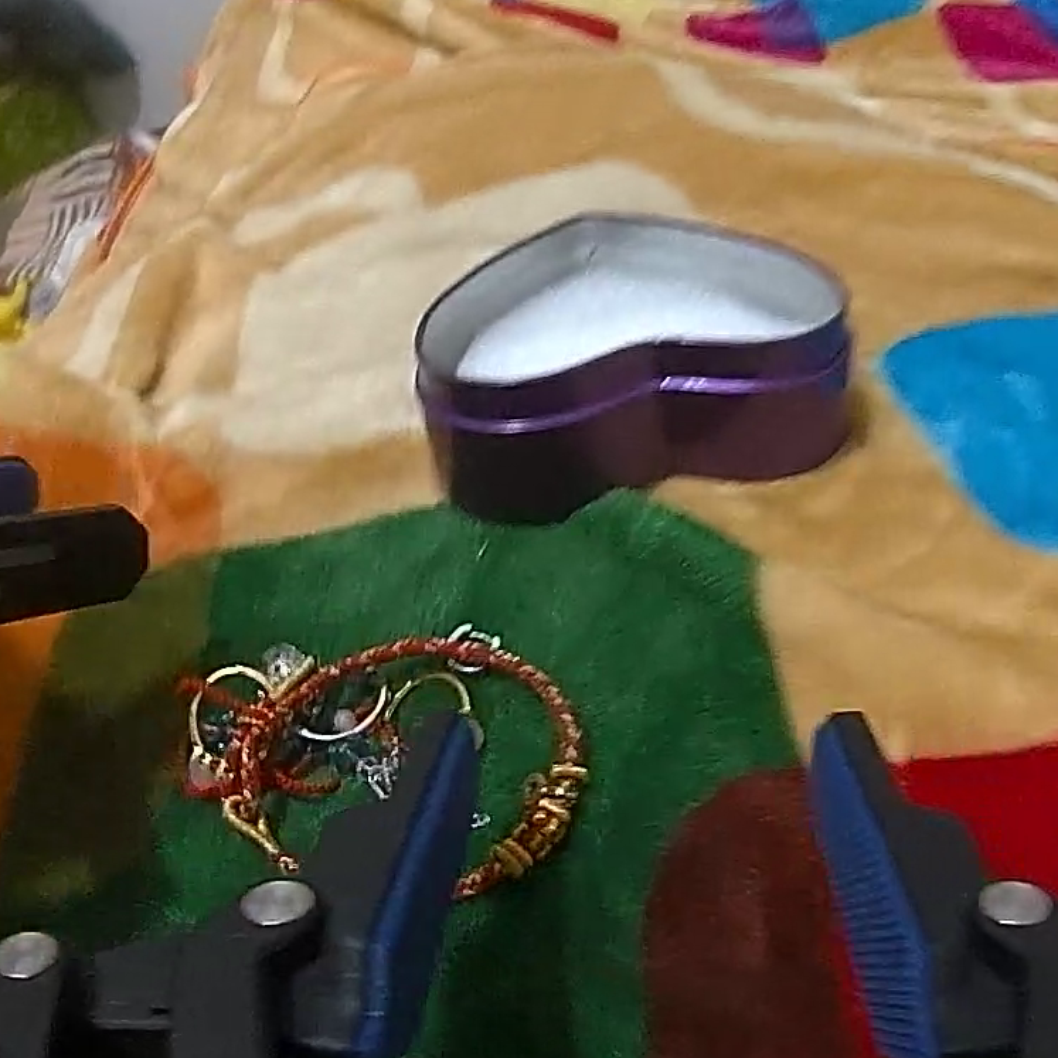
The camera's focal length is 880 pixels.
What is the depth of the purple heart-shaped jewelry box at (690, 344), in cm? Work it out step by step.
Actual size: about 9.5 cm
Edge pixels: (419, 397), (847, 314)
Size in the image = sqrt((847 - 419)^2 + (397 - 314)^2) = 436 px
Distance from the camera = focal length * actual size / size in the image = 880 * 9.5 / 436 = 19.2 cm
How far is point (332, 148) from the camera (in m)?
0.358
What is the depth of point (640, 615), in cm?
16.7
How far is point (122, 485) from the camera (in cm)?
21.6
